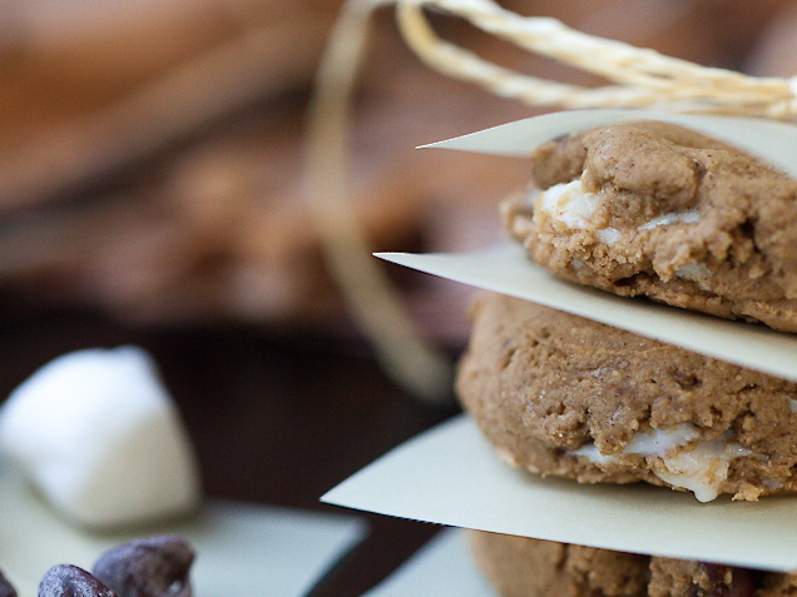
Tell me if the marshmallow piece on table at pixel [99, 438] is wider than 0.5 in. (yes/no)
Yes.
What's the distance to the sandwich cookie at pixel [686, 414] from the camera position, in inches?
~6.6 in.
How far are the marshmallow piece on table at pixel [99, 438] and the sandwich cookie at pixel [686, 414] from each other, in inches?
~3.3 in.
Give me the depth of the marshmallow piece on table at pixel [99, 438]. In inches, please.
~8.4 in.
